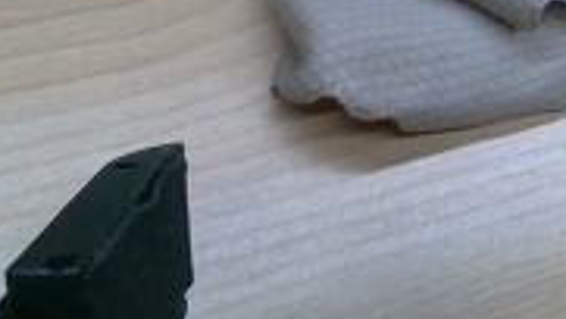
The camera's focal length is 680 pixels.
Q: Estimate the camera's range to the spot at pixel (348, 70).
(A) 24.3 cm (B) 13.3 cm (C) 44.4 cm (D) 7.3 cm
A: (B) 13.3 cm
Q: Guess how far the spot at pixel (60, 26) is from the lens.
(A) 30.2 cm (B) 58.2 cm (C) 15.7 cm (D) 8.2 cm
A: (C) 15.7 cm
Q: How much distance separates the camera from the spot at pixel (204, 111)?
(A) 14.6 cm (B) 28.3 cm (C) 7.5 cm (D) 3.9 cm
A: (A) 14.6 cm
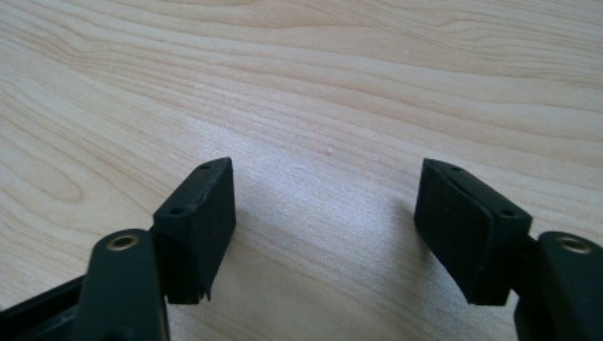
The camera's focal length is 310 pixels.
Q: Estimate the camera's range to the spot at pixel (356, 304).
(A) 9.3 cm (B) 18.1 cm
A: (A) 9.3 cm
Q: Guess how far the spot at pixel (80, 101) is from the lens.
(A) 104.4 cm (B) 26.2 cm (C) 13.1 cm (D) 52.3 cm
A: (C) 13.1 cm
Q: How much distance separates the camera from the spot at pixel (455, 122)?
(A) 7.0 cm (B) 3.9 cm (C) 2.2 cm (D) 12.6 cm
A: (D) 12.6 cm
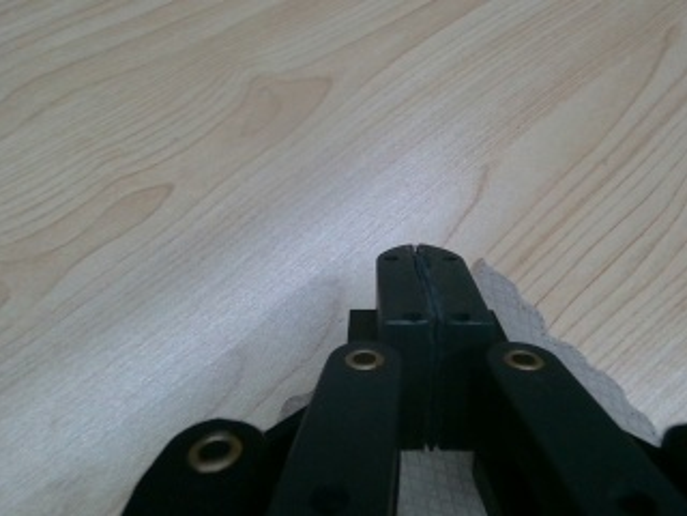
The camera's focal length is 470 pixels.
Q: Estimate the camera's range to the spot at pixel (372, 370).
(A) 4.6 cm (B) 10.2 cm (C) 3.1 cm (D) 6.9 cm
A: (D) 6.9 cm
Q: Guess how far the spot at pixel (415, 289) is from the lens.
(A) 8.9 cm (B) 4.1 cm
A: (A) 8.9 cm
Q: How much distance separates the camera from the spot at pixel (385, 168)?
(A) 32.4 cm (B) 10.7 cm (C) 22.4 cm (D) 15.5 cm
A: (D) 15.5 cm
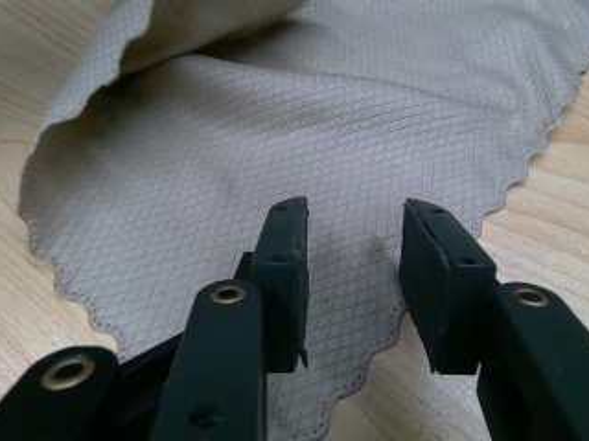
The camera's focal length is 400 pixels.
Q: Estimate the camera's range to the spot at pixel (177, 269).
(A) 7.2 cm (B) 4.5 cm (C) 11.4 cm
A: (C) 11.4 cm
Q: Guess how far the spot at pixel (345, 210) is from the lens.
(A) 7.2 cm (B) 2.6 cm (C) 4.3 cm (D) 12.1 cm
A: (D) 12.1 cm
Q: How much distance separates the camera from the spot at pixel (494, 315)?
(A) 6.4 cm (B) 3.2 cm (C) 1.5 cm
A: (A) 6.4 cm
